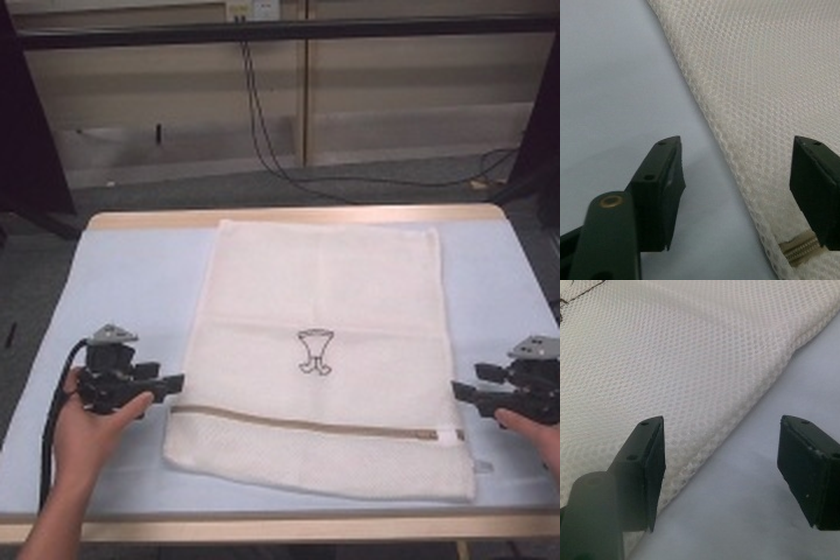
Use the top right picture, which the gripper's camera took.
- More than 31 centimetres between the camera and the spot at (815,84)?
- no
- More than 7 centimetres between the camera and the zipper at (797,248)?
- yes
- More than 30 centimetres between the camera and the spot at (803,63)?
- no
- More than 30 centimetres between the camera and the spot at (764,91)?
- no
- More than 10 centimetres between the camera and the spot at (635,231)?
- no
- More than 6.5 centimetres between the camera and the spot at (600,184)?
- yes
